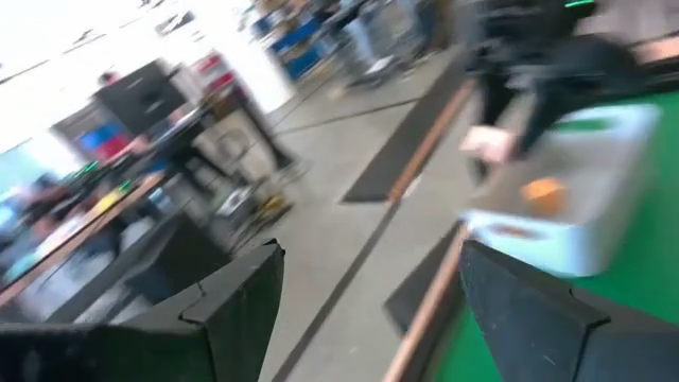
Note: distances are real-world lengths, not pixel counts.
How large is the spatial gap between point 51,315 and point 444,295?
108.41 inches

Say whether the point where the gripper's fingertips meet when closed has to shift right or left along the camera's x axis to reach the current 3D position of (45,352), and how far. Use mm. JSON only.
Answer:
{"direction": "left", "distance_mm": 41}

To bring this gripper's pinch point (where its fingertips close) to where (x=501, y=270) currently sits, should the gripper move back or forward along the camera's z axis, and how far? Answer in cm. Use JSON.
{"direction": "back", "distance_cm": 2.6}

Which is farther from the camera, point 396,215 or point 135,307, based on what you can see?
point 135,307

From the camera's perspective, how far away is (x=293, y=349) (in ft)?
5.313

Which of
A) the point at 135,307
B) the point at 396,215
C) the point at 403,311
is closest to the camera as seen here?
the point at 403,311

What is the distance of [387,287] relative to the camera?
1.618 metres

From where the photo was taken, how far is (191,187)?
3.130 metres

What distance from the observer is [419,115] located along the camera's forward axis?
9.507 feet

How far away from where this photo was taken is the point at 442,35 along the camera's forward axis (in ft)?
12.602

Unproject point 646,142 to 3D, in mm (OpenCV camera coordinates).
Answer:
(313, -53, 350)

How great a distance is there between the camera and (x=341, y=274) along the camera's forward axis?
1.868 metres

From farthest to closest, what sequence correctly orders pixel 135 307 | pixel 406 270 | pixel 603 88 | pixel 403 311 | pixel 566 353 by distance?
pixel 135 307 > pixel 406 270 > pixel 403 311 > pixel 603 88 > pixel 566 353

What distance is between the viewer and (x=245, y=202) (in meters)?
3.090

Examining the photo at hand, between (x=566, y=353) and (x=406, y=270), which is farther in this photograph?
(x=406, y=270)

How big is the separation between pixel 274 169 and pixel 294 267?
68.07 inches

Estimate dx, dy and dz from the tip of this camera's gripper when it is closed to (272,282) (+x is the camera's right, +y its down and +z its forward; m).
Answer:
(-0.029, 0.005, -0.018)

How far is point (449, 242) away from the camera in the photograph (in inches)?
38.01

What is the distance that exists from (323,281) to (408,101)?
2058mm

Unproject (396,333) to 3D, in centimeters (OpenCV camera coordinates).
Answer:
(21.9, 57.0, 139.7)

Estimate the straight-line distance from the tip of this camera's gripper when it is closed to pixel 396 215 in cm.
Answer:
192.5

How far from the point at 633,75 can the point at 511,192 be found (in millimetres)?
226

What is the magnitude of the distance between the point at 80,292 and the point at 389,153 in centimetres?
233.5

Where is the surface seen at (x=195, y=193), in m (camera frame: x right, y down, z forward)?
(-1.352, -0.004, 3.159)

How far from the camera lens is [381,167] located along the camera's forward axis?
254.7 cm

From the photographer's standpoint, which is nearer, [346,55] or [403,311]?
[403,311]

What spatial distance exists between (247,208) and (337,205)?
3.442ft
